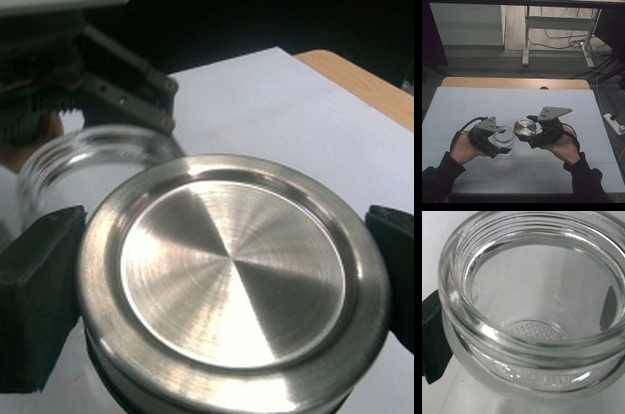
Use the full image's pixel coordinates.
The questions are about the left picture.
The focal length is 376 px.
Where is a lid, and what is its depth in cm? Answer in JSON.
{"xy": [231, 276], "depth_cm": 7.8}
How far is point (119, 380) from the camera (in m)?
0.067
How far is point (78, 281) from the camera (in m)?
0.076
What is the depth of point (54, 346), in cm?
7.3
